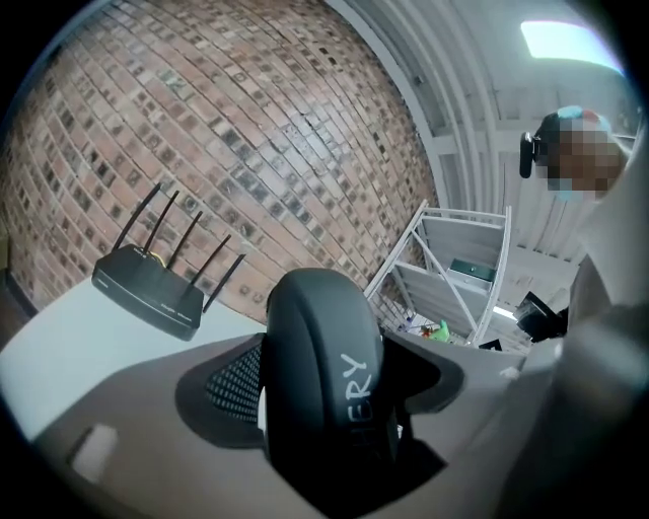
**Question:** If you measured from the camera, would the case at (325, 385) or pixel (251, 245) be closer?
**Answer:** case at (325, 385)

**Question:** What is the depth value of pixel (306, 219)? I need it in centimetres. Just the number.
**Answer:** 59.0

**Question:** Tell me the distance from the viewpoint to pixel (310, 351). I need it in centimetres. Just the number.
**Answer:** 7.7

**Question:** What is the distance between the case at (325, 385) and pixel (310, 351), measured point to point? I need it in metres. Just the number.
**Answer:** 0.021

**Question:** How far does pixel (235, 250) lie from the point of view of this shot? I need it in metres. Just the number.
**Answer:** 0.475

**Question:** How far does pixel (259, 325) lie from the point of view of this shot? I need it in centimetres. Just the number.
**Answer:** 55.5

